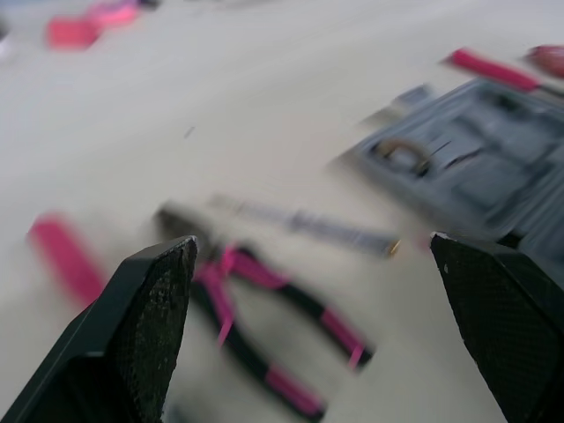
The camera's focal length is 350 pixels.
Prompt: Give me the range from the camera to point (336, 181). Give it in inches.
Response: 10 inches.

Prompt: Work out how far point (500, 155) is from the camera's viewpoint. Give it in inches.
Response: 11 inches.

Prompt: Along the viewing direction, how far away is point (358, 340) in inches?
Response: 7 inches.

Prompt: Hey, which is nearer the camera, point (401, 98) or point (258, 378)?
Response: Point (258, 378).

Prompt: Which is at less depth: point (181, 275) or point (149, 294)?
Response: Point (149, 294).

